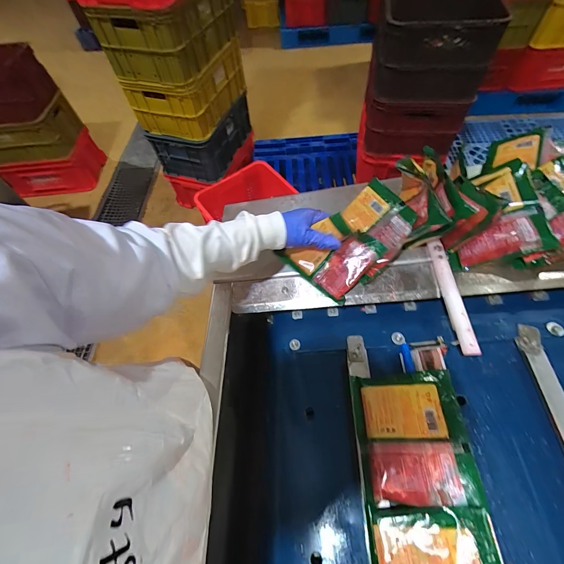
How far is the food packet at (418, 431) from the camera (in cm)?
38.9
